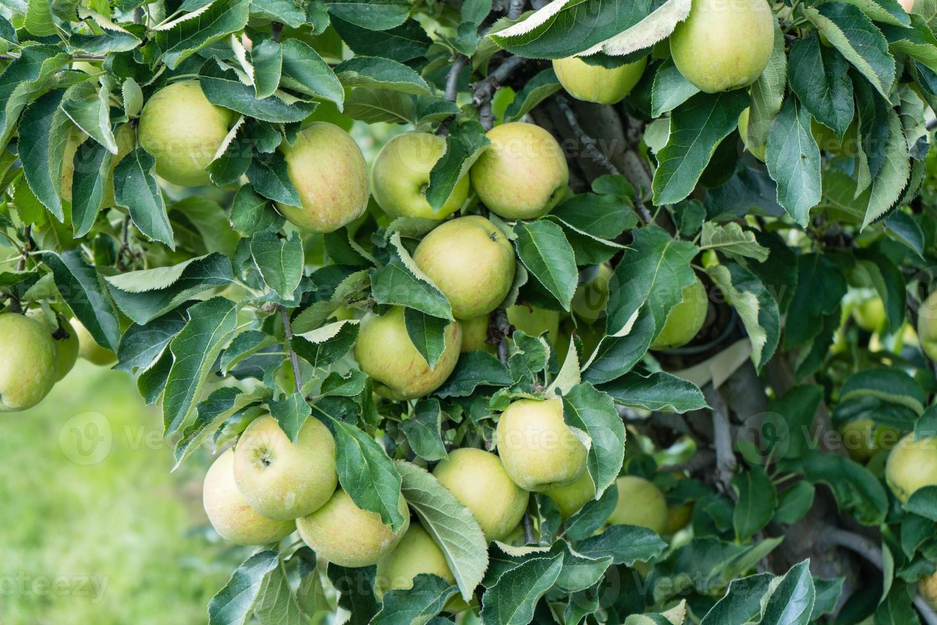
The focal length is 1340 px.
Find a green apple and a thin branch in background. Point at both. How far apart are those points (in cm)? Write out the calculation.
Green apple: at (325, 179), depth: about 87.5 cm
Thin branch in background: at (290, 349), depth: about 87.4 cm
Difference across the image: about 11.4 cm
Depth difference = 87.5 - 87.4 = 0.1 cm
Distance = sqrt(difference across the image^2 + depth difference^2) = sqrt(11.4^2 + 0.1^2) = 11.4 cm
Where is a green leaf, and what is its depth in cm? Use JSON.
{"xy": [196, 357], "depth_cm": 84.9}
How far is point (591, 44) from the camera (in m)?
0.829
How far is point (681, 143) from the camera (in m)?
0.865
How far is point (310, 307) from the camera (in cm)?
88.9
